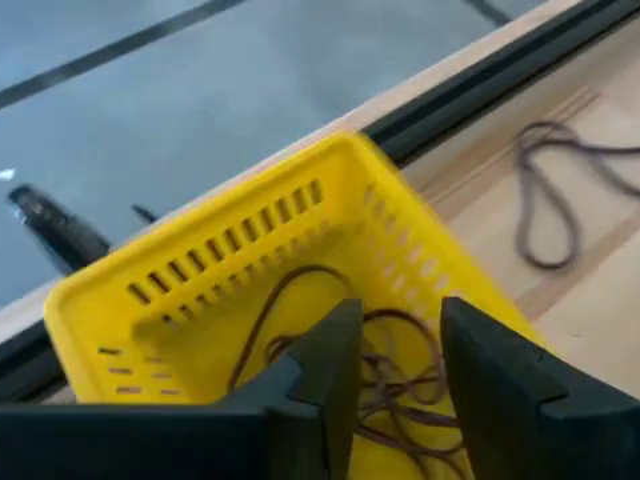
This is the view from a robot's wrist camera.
remaining TCP advance to the yellow basket near x=271, y=279: 70 mm
the yellow basket near x=271, y=279 horizontal side vs hand: left
